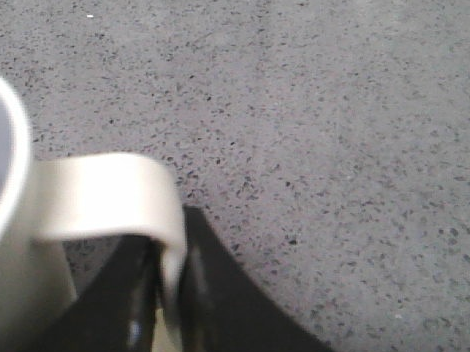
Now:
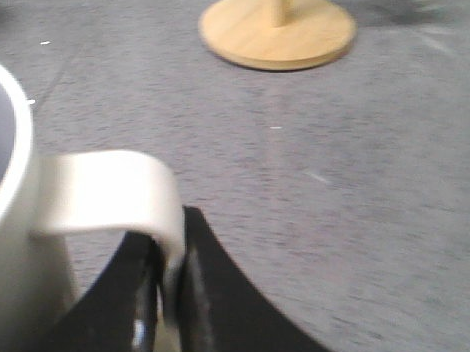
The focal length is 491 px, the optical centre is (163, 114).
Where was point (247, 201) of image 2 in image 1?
out of view
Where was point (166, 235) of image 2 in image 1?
moved
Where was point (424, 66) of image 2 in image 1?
out of view
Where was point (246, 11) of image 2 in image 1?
out of view
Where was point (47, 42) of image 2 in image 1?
out of view
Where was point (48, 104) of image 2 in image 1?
out of view
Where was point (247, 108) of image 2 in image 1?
out of view
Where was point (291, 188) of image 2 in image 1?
out of view
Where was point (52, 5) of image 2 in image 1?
out of view
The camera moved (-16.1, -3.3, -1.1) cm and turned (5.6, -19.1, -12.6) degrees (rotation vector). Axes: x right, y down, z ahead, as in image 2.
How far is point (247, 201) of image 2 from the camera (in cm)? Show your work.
Same point in image 1: out of view, so can't triangulate
Estimated depth ≈ 27.3 cm
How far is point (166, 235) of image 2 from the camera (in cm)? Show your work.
Same point in image 1: it moved, so can't triangulate
Estimated depth ≈ 8.6 cm
